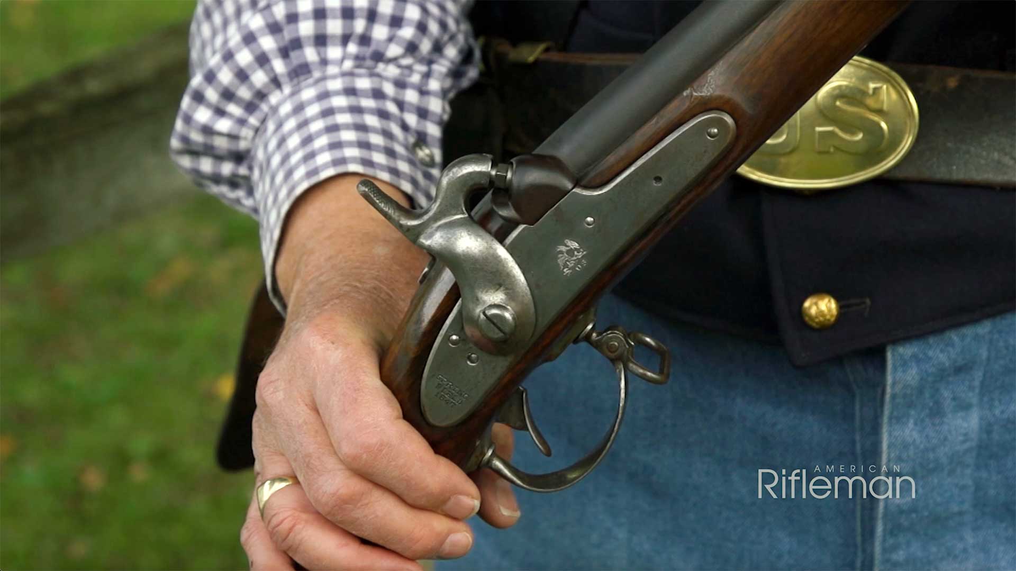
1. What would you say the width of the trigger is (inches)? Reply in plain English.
Probably around 0.4 in.
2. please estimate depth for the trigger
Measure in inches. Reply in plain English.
24.6 in, roughly.
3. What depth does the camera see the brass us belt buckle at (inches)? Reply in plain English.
That's 25.0 in.
